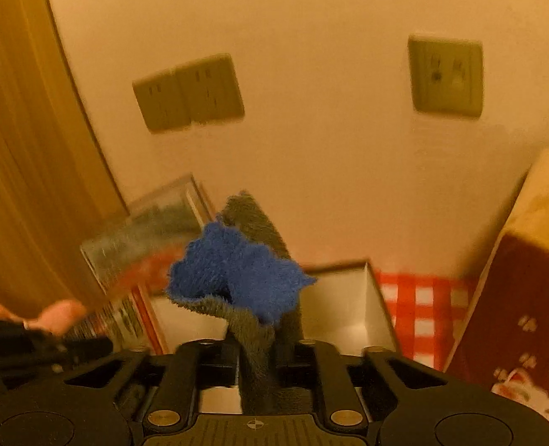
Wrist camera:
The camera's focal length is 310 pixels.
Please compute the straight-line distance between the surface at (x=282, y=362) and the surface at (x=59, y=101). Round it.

Approximately 22 inches

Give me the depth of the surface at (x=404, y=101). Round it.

Approximately 12 inches

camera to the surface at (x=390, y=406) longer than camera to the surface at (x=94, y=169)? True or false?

False

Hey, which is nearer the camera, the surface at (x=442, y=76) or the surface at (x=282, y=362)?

The surface at (x=282, y=362)

